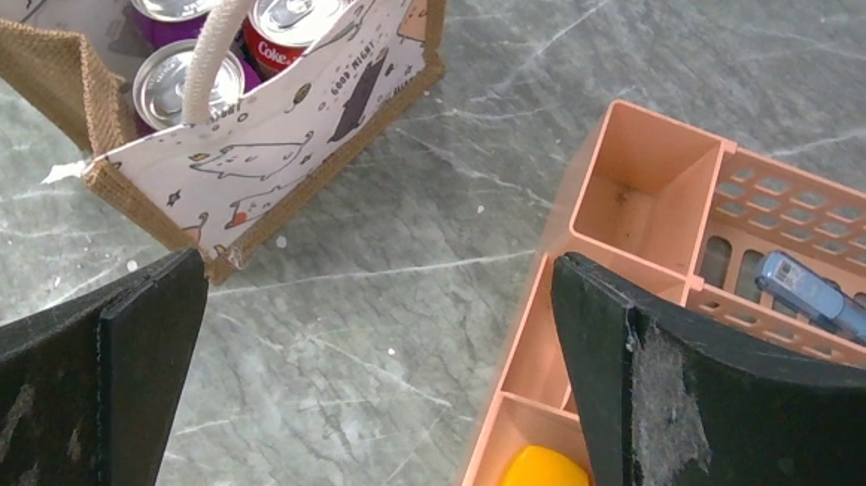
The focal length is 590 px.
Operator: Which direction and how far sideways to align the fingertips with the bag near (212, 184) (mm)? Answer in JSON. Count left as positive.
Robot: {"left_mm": 89}
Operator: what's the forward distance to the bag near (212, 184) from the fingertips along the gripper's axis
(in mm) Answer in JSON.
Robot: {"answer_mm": 103}
